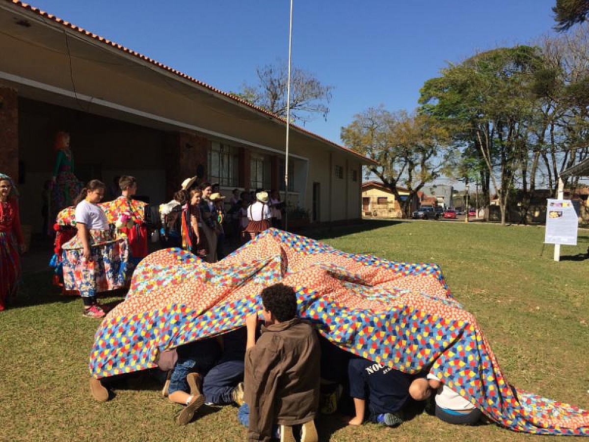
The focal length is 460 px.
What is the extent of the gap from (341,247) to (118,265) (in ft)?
25.3

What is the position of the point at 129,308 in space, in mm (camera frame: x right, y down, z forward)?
(-1128, 597, 3158)

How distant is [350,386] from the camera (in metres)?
2.88

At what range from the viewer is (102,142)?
44.9 feet

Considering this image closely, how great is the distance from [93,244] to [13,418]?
2.31 metres

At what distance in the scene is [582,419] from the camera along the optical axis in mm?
2834

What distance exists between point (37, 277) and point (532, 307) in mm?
6966

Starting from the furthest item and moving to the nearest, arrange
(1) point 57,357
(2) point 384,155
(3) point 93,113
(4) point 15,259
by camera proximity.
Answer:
1. (2) point 384,155
2. (3) point 93,113
3. (4) point 15,259
4. (1) point 57,357

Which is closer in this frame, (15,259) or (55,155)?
(15,259)

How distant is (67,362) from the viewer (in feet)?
12.1

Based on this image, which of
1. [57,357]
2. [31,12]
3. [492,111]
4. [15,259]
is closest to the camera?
[57,357]

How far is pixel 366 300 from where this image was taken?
3076 mm

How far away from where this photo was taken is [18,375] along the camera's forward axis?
3.41 meters

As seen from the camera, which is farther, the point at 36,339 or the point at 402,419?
the point at 36,339

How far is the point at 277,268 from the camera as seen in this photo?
10.6 feet

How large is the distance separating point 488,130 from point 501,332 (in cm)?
3233

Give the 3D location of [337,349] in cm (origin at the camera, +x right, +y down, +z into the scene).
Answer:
(28, 83, 298)

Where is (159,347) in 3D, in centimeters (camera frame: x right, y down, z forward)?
(-84, 79, 288)

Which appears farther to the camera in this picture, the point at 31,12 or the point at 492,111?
the point at 492,111

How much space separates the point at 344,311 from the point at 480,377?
0.88 metres

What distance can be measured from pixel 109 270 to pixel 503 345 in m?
4.14

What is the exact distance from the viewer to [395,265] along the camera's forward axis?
3850mm

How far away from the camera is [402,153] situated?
4019 cm
